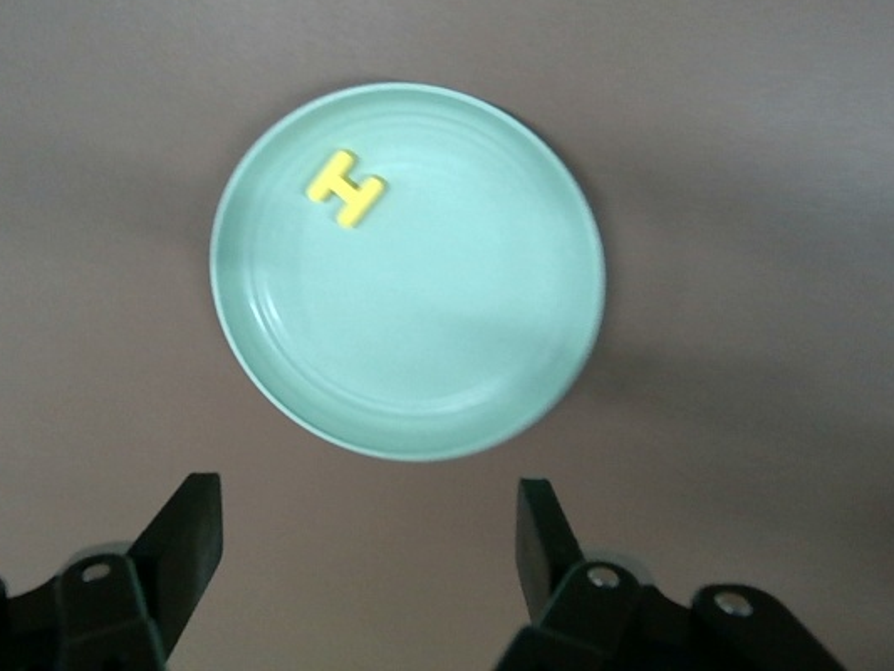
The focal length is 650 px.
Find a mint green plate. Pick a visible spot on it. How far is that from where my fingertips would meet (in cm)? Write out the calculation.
Where the fingertips would meet: at (368, 521), depth ~ 16.4 cm
Mint green plate: at (421, 331), depth ~ 35.7 cm
Forward = object depth - fingertip depth = 35.7 - 16.4 = 19.3 cm
Right of the fingertips ~ 1.7 cm
Down from the fingertips ~ -3.2 cm
Distance = sqrt(forward**2 + right**2 + down**2) = sqrt(19.3**2 + 1.7**2 + (-3.2)**2) = 19.6 cm
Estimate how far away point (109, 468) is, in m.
0.419
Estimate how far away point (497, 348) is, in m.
0.352
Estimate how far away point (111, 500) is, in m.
0.427
